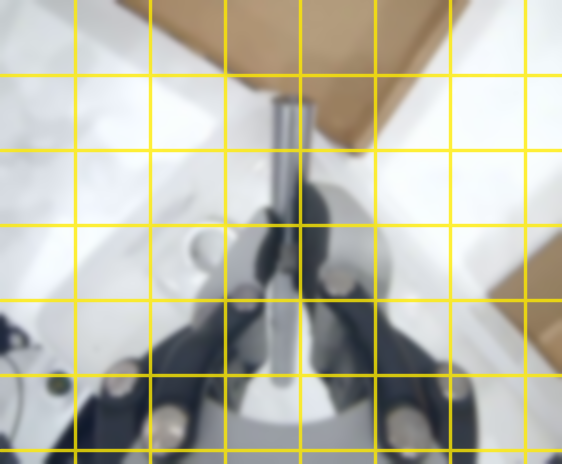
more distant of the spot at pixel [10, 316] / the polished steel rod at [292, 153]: The spot at pixel [10, 316].
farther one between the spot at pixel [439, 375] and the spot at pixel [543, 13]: The spot at pixel [543, 13].
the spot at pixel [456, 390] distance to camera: 0.071 meters.
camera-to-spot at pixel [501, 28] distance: 0.208 meters.
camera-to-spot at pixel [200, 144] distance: 0.263 meters.
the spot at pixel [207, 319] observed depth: 0.086 meters.
